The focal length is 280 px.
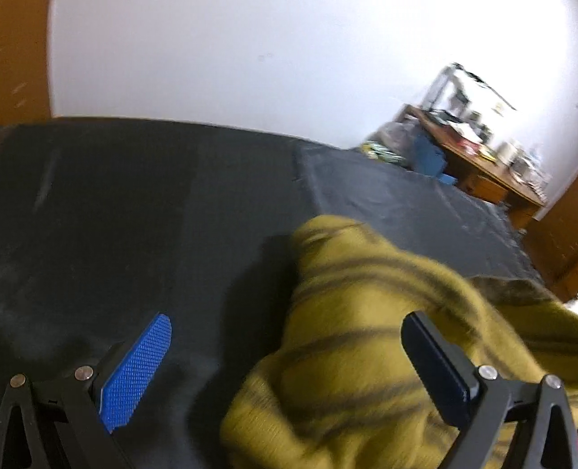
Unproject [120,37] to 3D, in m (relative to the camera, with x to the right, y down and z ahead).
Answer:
(-0.899, -1.065, 1.002)

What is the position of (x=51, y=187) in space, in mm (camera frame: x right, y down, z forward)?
(-284, -57, 239)

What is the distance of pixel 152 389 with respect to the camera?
0.167 meters

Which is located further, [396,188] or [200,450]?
[396,188]

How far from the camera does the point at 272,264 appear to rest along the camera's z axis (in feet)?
0.913

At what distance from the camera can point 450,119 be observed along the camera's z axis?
149.1 centimetres

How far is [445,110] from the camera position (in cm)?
154.9

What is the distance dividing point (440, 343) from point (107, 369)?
4.41 inches

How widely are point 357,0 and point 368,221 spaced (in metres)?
1.392

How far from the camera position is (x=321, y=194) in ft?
1.238

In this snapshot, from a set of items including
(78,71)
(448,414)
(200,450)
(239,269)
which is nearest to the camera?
(448,414)

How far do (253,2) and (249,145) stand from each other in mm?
1196

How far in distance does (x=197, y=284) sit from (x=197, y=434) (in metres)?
0.131

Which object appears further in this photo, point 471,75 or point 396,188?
point 471,75

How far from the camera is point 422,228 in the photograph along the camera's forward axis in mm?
415

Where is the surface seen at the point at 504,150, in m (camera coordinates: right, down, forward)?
(1.852, -0.714, 1.769)

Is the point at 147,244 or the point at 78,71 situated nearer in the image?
the point at 147,244

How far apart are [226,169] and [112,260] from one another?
18.7 centimetres

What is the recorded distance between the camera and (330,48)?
1254mm

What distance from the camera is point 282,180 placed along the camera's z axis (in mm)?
368

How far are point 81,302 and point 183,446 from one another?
14.4cm

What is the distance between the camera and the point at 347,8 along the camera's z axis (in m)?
1.070

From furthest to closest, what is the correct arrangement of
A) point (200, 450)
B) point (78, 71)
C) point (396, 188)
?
1. point (78, 71)
2. point (396, 188)
3. point (200, 450)
